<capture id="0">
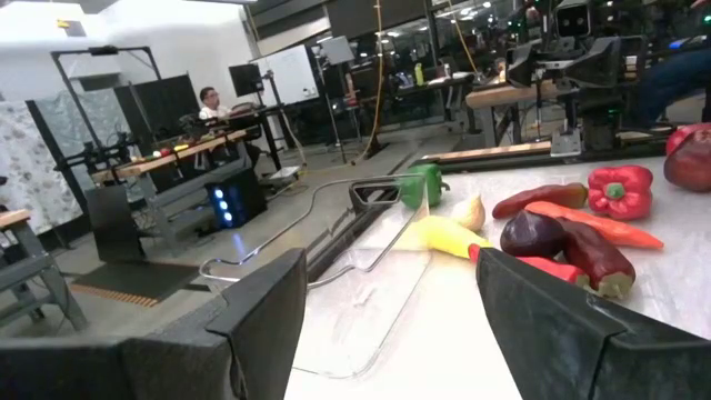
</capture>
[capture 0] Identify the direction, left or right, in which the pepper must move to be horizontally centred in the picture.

left

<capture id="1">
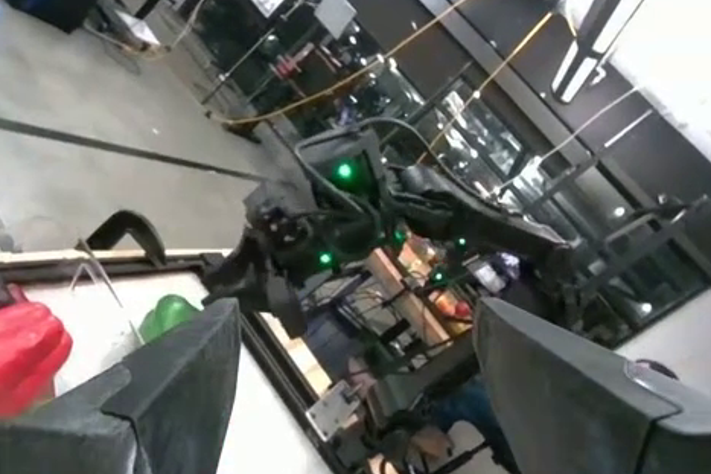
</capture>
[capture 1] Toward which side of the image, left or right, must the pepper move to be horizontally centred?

right

